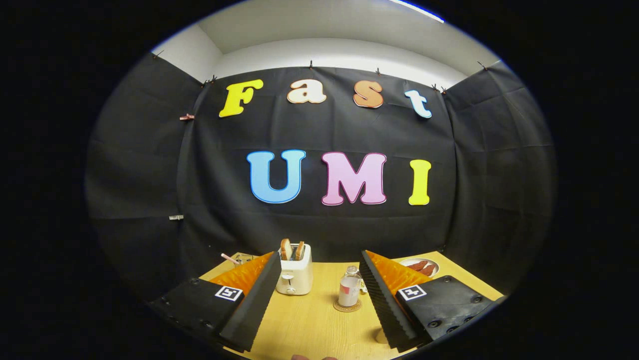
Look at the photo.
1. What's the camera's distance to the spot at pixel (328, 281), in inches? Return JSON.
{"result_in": 20.6}
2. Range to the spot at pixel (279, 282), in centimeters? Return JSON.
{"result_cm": 42.5}
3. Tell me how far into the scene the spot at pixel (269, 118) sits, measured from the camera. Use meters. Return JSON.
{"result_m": 0.790}
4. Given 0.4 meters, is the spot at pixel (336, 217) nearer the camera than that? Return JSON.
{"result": false}
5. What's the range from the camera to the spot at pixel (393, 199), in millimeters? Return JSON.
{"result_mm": 842}
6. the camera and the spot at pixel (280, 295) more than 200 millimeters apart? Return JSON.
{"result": true}
